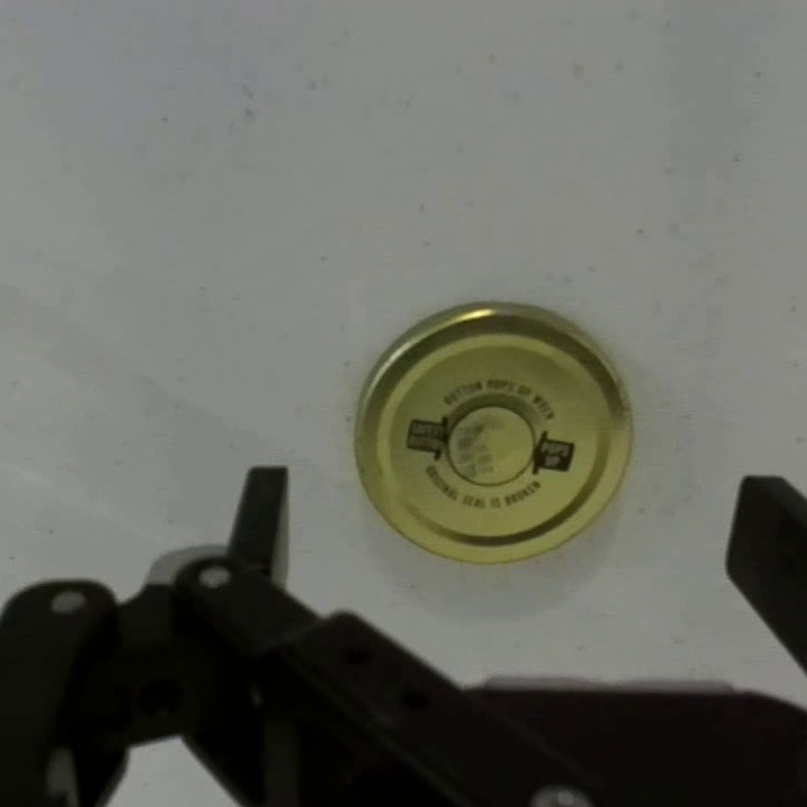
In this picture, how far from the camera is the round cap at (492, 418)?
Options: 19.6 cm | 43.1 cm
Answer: 19.6 cm
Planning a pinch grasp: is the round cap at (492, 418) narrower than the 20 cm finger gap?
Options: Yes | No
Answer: Yes
